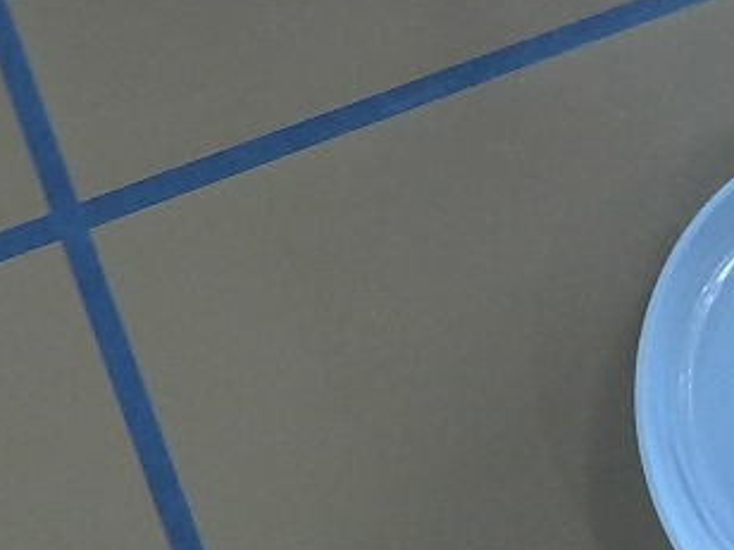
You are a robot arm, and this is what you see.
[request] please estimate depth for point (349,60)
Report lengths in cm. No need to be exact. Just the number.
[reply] 41
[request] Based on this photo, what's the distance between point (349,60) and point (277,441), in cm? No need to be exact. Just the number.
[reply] 14
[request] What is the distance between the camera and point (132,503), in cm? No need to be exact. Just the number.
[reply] 39
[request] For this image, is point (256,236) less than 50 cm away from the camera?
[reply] Yep.
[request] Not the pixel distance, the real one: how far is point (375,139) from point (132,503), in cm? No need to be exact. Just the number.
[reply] 15
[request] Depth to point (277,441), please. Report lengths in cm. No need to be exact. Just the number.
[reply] 39
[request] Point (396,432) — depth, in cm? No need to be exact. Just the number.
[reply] 40
